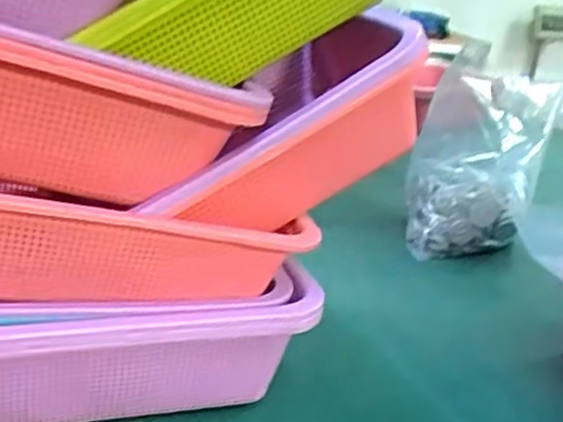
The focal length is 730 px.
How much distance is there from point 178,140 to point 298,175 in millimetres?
90

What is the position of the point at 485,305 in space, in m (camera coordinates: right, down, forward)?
(0.206, 0.096, 0.745)

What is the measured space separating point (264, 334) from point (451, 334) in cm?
27.7

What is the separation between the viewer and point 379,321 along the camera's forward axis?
0.68 metres

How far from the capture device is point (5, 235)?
39.8 centimetres

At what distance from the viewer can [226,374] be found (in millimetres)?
476

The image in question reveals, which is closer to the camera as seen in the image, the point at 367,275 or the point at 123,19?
the point at 123,19

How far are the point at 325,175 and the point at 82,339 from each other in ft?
0.60

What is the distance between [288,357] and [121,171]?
24.1 centimetres

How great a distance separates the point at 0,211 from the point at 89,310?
8.3 cm

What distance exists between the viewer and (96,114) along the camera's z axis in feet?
1.29

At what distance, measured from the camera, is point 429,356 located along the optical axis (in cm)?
62.2

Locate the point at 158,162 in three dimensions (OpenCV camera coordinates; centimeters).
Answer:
(-7.0, -2.8, 41.6)

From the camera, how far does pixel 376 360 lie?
60.3 centimetres

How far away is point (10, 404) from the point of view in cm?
42.4

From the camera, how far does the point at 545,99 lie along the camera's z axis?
93.4cm

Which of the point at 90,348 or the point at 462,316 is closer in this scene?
the point at 90,348

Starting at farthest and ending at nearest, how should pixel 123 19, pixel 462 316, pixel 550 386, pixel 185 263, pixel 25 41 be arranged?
1. pixel 462 316
2. pixel 550 386
3. pixel 185 263
4. pixel 123 19
5. pixel 25 41

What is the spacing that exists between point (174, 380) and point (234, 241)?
10.0 cm

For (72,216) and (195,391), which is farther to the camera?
(195,391)

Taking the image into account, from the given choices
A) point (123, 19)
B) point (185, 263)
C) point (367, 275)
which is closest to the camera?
point (123, 19)

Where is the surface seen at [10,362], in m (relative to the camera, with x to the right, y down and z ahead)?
(-0.148, 0.083, 0.394)

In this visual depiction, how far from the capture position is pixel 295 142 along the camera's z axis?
440 millimetres
